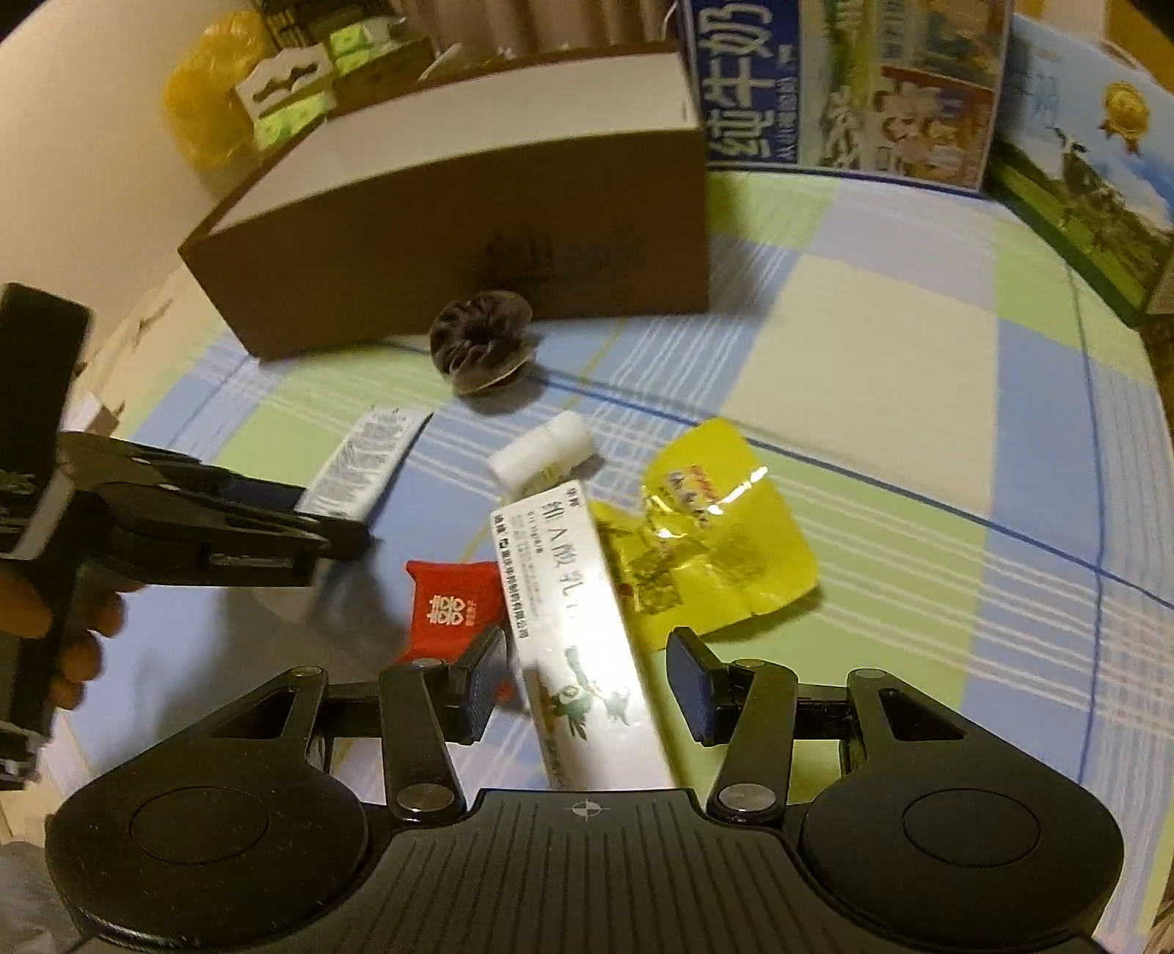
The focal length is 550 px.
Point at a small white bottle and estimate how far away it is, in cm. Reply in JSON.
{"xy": [544, 456], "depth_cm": 24.2}
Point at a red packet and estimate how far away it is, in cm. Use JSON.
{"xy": [452, 606], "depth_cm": 20.6}
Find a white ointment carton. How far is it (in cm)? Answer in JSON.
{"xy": [580, 624], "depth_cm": 18.4}
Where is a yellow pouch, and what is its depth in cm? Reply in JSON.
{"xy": [720, 544], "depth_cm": 20.5}
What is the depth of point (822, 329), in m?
0.287
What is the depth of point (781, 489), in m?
0.239
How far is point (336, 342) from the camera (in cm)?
34.8
